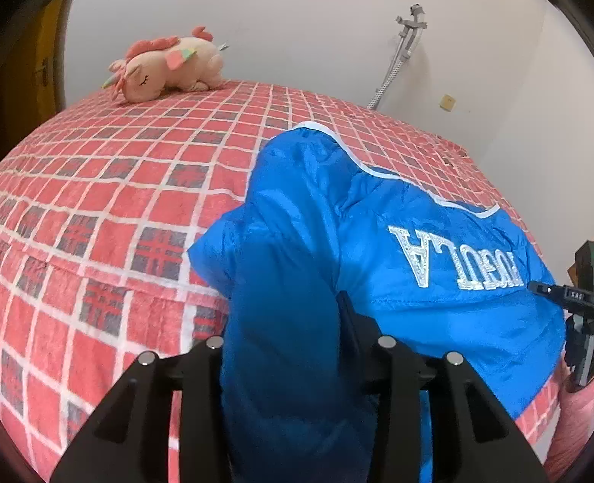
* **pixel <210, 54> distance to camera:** 40.8 centimeters
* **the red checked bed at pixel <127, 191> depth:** 18.7 centimeters
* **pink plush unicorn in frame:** Yes
